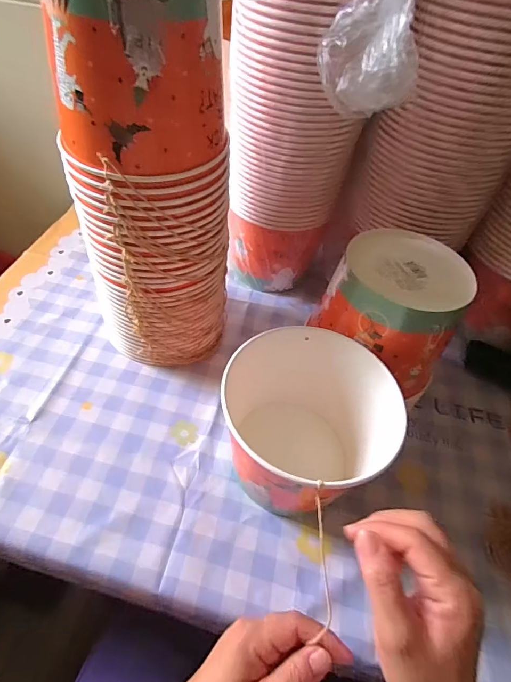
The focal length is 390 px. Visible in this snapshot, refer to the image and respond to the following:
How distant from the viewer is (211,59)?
0.294m

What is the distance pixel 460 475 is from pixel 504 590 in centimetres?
11.2

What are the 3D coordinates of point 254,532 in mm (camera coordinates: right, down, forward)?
(-2, 195, 405)

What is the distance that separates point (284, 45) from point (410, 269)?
0.831ft

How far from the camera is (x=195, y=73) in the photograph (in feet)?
0.938

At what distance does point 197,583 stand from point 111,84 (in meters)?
0.430

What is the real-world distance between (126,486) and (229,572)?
13.6 cm

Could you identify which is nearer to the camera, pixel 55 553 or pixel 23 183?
pixel 55 553

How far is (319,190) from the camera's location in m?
0.489

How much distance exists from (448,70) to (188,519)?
0.511m

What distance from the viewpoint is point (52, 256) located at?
0.646 meters

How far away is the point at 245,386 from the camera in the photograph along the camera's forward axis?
0.414 meters

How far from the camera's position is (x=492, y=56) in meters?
0.346

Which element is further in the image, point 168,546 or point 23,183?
point 23,183

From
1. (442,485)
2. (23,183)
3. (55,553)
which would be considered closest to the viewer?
(55,553)

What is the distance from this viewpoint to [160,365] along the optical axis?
52.1 cm

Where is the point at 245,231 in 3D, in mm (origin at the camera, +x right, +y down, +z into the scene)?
(-16, -161, 557)

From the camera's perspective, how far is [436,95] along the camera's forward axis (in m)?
0.388

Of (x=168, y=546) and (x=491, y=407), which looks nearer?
(x=168, y=546)

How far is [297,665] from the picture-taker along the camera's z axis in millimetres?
276

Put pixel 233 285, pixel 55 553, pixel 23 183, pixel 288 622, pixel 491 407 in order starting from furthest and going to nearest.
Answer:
pixel 23 183 > pixel 233 285 > pixel 491 407 > pixel 55 553 > pixel 288 622

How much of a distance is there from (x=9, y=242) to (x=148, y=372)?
81.7 centimetres

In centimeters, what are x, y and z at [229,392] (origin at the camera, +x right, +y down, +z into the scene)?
(-2.8, 5.4, 41.1)
